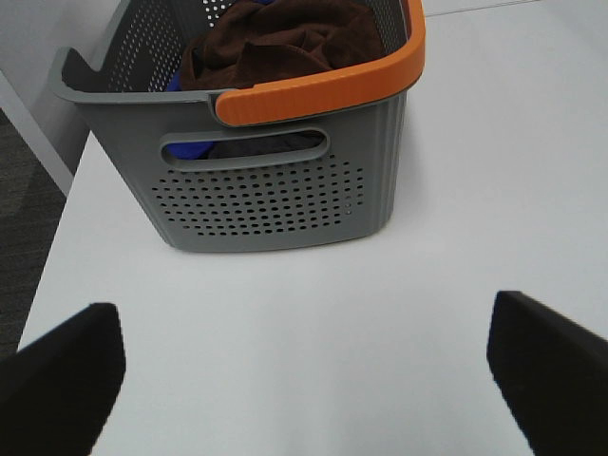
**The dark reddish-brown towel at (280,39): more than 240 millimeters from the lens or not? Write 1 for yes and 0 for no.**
1

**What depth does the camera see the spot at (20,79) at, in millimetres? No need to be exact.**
526 millimeters

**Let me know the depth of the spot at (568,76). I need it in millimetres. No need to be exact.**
571 millimeters

